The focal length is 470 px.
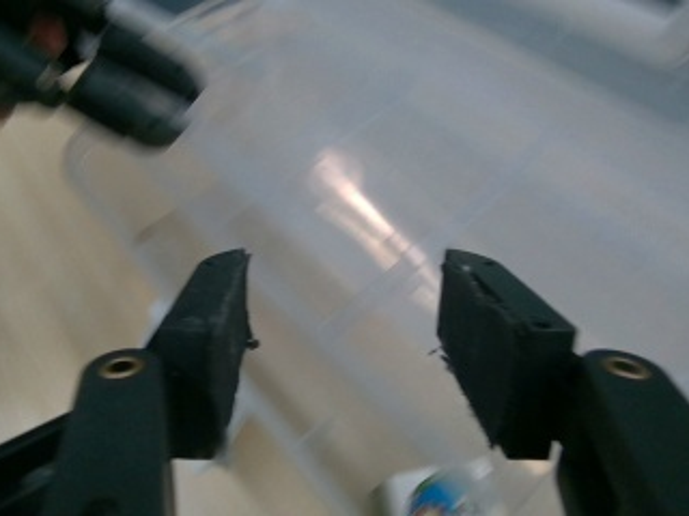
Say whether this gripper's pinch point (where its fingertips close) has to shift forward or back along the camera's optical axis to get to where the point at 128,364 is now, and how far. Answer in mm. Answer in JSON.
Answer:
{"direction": "back", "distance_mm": 45}

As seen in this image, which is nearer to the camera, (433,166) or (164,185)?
(164,185)

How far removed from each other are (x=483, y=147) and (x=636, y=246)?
14.1 cm

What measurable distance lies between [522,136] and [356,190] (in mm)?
163

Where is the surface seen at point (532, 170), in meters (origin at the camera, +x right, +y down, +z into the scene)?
(0.157, -0.073, 0.407)

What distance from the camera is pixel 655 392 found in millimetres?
66

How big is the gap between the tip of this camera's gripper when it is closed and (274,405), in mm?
197

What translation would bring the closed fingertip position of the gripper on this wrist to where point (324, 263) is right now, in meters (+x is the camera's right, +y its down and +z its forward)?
(-0.015, -0.002, 0.231)

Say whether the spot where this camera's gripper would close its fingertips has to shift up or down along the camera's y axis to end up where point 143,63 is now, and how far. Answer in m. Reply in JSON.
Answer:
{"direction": "up", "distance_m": 0.081}

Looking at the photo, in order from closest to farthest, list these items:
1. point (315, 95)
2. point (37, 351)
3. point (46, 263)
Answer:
point (37, 351) → point (46, 263) → point (315, 95)

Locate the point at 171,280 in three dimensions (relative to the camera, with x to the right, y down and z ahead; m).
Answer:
(-0.124, 0.016, 0.326)

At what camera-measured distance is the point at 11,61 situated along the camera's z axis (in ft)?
0.46

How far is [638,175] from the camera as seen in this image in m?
0.41

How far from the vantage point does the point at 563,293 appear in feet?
1.13

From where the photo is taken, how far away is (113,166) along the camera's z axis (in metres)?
0.38

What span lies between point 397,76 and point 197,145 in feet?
0.69

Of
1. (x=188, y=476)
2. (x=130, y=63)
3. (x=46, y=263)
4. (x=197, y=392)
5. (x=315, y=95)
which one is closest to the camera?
(x=197, y=392)

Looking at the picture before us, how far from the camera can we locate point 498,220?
377 mm

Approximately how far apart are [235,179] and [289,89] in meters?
0.12

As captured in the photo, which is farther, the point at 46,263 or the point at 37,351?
the point at 46,263

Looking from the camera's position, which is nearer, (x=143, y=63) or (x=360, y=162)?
(x=143, y=63)

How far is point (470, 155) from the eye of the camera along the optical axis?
41.3 cm

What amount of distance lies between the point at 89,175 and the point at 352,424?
0.950ft

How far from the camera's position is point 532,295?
8.3 centimetres

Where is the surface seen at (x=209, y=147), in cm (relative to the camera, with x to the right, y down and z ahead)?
(-11.7, -9.7, 39.9)

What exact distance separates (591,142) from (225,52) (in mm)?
359

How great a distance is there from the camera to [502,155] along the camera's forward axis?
41.4cm
